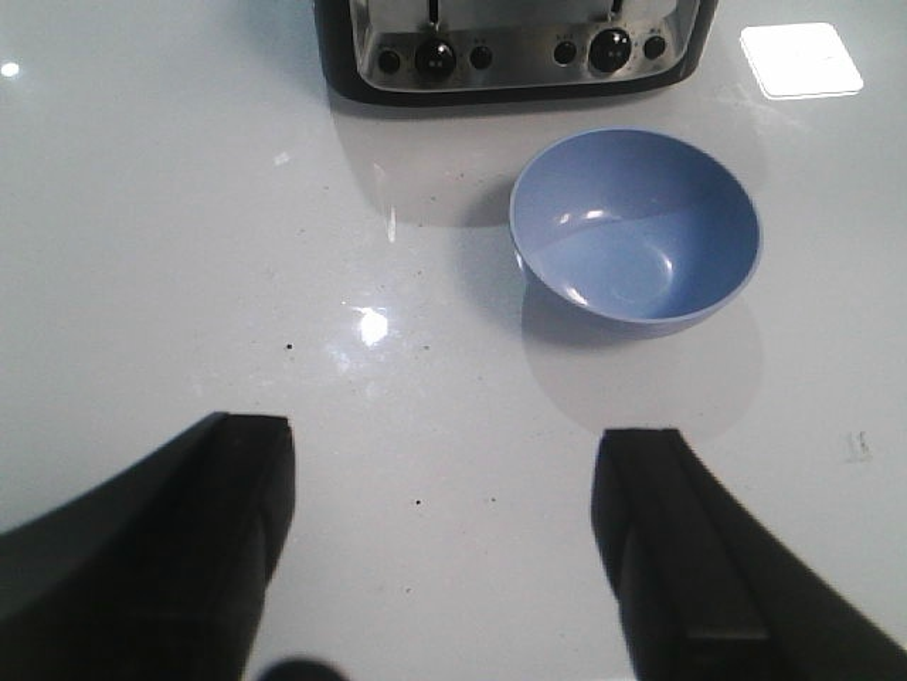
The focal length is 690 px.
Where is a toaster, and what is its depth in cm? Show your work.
Position in the image: (411, 53)
Edges: (320, 52), (700, 52)
Apparent span = 700 − 320 = 380 px
Real span ≈ 25.2 cm
Distance from the camera = focal length × real span ÷ apparent span = 690 × 25.2 ÷ 380 = 45.8 cm
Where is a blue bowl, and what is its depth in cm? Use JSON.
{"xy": [631, 223], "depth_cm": 43.1}
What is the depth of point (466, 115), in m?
0.493
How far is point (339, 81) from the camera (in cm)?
46.7
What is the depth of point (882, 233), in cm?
43.7
